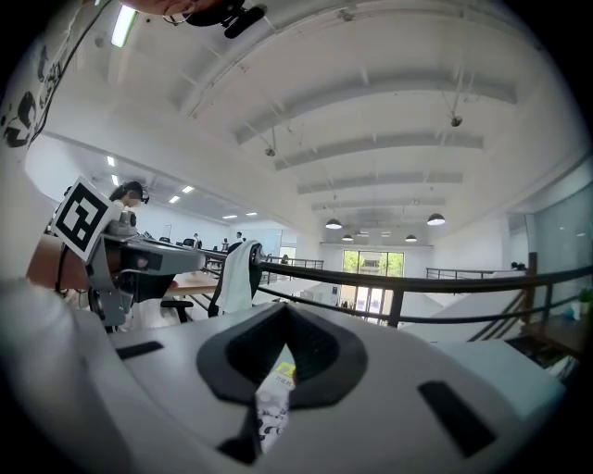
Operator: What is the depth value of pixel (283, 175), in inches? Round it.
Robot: Roughly 173 inches.
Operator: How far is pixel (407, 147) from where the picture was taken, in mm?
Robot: I'd say 2414 millimeters.
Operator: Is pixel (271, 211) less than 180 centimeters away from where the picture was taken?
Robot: no
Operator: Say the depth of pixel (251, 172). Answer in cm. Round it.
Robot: The camera is 353 centimeters from pixel (251, 172).
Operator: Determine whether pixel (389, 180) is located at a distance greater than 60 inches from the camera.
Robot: yes
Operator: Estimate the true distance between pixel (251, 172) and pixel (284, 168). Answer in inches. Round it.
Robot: Roughly 39 inches.
